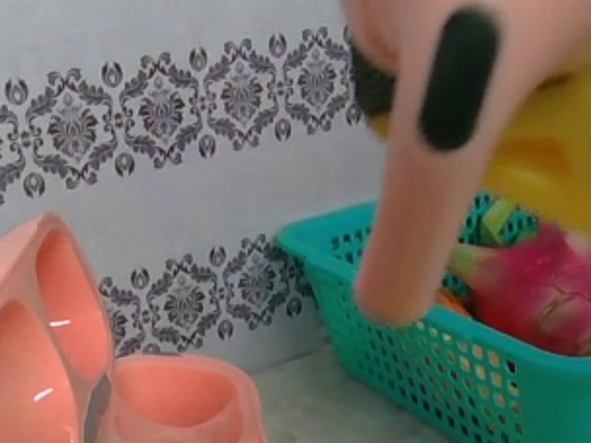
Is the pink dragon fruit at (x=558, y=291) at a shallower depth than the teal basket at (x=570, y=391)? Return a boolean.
false
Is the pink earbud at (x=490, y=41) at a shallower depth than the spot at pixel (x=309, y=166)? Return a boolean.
true
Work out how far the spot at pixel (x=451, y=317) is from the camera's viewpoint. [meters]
0.410
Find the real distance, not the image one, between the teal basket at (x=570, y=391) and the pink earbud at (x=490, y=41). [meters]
0.350
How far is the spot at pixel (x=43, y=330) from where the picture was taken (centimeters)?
7.7
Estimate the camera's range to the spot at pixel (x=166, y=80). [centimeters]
48.4
